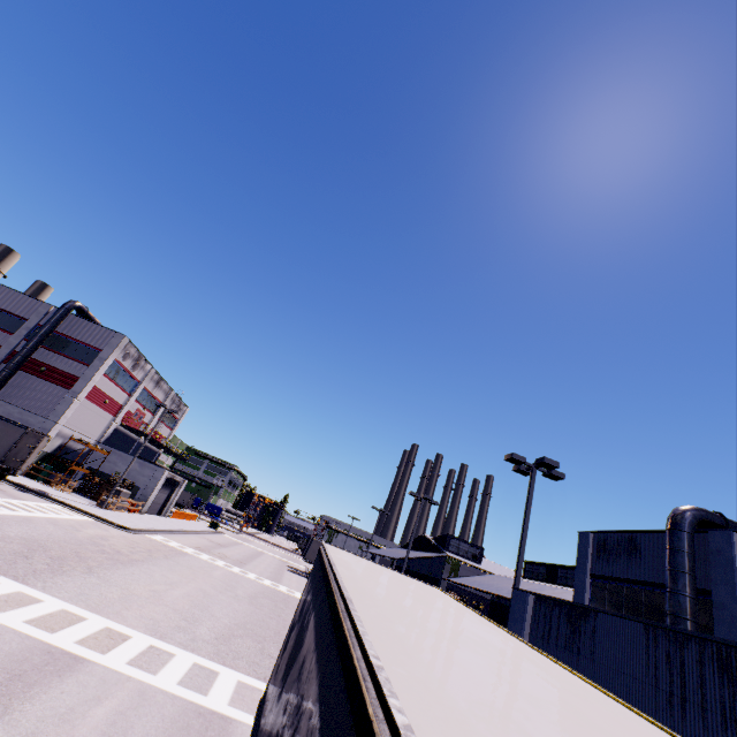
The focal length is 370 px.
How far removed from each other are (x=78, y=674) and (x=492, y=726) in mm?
10902

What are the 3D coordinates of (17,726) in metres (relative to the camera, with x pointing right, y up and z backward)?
(-5.81, -5.92, -6.10)

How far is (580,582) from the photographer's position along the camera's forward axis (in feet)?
68.9

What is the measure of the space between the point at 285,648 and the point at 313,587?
1.57 meters

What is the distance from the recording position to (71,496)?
31.6m

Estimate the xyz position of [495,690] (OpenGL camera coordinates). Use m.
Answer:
(0.72, -1.83, -2.09)

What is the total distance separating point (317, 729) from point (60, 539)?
22.8 m

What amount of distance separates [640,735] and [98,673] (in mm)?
11034

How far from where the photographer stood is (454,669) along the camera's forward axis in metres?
2.17

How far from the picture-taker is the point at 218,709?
8977mm

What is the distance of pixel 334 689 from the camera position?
2.13 meters

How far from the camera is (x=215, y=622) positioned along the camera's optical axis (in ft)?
50.3

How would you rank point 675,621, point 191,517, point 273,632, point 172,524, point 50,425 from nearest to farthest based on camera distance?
1. point 675,621
2. point 273,632
3. point 50,425
4. point 172,524
5. point 191,517

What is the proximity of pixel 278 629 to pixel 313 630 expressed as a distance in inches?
704

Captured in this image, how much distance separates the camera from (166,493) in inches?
1766

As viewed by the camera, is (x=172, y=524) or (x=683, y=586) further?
(x=172, y=524)

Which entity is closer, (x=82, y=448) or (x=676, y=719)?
(x=676, y=719)

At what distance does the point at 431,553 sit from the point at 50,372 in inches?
1842

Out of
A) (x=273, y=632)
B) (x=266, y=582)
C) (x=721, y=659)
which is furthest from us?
(x=266, y=582)

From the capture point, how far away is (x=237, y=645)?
13.8 meters

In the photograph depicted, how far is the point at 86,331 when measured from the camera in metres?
37.6

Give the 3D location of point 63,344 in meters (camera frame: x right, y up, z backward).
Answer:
(-30.40, 2.36, -36.78)

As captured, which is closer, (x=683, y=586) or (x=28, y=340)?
(x=683, y=586)
